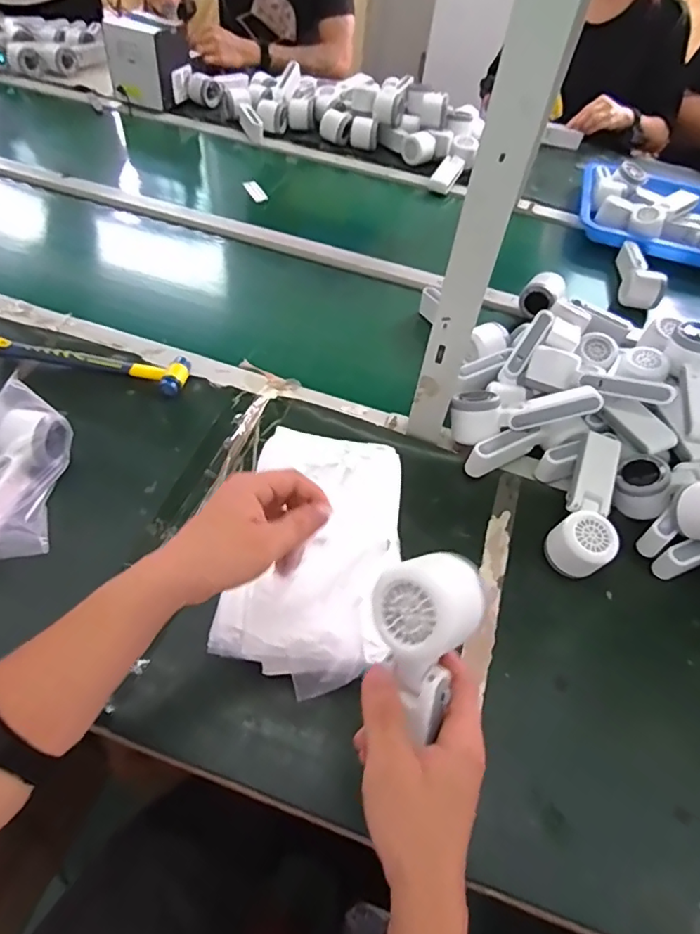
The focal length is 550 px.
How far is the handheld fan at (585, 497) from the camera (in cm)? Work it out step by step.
Opposite edges: (620, 441), (568, 577)
True size ≈ 16.1 cm
Apparent size = √((620 − 568)² + (577 − 441)²) = 146 px
Distance from the camera = focal length × true size ÷ apparent size = 550 × 16.1 ÷ 146 = 60.7 cm
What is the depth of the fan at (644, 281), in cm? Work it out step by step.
Opposite edges: (635, 243), (635, 309)
True size ≈ 11.4 cm
Apparent size = 309 − 243 = 66 px
Distance from the camera = focal length × true size ÷ apparent size = 550 × 11.4 ÷ 66 = 95.0 cm
